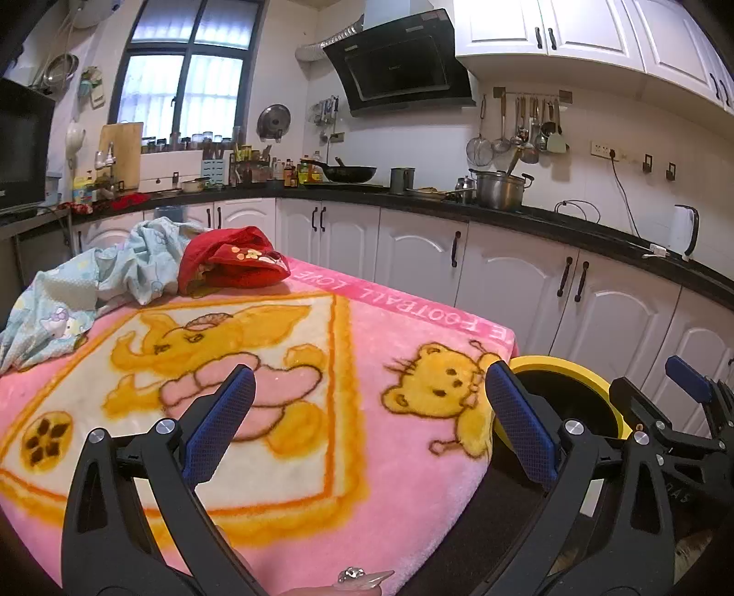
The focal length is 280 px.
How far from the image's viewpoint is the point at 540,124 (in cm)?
100.8

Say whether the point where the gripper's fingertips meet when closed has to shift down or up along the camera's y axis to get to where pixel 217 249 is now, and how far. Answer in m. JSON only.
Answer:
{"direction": "up", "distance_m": 0.115}

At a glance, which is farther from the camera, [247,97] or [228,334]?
[247,97]

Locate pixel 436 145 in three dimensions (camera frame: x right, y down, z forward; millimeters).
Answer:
(399, -847, 1447)

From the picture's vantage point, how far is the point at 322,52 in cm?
174.1

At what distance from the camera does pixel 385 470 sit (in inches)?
7.81

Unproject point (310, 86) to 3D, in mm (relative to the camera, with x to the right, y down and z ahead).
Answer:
(-506, -1831, 2004)

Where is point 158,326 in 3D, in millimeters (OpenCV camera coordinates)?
(-331, 55, 356)

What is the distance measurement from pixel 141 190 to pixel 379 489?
6.957 ft

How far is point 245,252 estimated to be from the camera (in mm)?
489

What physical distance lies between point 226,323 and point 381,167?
161.9 cm

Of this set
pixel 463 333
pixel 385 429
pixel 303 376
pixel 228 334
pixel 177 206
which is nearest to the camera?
pixel 385 429

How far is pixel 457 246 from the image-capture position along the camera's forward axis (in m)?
0.955

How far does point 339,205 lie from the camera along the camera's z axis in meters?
1.308

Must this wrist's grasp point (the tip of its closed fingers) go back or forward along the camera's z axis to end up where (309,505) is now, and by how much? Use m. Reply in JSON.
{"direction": "forward", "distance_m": 0.029}

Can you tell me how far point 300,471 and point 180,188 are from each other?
2.042m

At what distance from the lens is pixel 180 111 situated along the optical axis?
4.793ft

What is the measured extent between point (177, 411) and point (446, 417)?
0.275 m

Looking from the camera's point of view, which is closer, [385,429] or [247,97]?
[385,429]

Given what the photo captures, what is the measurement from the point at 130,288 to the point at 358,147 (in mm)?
1804

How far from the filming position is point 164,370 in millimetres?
270

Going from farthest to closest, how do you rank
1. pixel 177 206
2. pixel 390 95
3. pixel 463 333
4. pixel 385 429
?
pixel 390 95, pixel 177 206, pixel 463 333, pixel 385 429

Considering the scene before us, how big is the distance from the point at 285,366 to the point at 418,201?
0.857 meters

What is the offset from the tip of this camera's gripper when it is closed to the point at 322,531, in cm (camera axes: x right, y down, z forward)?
(-3.0, 13.0, 1.0)

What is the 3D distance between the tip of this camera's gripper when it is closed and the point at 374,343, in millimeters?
264

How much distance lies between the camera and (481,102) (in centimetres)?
119.0

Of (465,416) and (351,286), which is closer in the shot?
(465,416)
